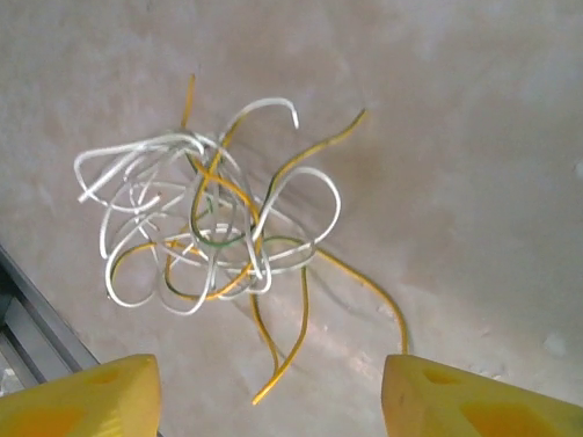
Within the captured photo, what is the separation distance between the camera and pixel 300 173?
19.8 centimetres

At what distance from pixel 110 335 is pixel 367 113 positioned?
18.6cm

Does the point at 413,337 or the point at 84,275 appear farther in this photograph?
the point at 84,275

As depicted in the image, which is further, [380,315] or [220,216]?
[220,216]

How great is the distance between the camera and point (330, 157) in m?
0.191

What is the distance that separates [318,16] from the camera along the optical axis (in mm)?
197

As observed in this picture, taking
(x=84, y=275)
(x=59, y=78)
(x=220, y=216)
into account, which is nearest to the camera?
(x=220, y=216)

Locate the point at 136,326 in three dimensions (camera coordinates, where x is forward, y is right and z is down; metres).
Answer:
(0.244, -0.084, 0.058)

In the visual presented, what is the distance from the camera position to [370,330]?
0.585 feet

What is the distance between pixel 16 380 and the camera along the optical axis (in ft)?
0.990

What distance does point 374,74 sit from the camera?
0.182 m

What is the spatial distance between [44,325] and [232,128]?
188 millimetres

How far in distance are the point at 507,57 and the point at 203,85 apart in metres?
0.140

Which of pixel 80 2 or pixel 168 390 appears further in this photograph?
pixel 80 2

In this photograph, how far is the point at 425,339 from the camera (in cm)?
16.8

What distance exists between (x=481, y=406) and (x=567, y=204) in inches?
3.96

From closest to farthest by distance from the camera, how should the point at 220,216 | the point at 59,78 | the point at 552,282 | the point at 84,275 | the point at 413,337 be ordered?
the point at 552,282, the point at 413,337, the point at 220,216, the point at 84,275, the point at 59,78

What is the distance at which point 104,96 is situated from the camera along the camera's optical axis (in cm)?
27.0

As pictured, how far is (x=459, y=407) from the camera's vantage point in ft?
0.233

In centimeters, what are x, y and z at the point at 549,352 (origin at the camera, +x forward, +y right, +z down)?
(14.8, 8.2, 4.2)

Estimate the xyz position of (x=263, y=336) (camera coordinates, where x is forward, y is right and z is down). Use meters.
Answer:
(0.203, -0.012, 0.052)

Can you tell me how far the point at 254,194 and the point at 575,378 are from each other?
0.137 meters

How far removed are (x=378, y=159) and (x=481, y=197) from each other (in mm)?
41
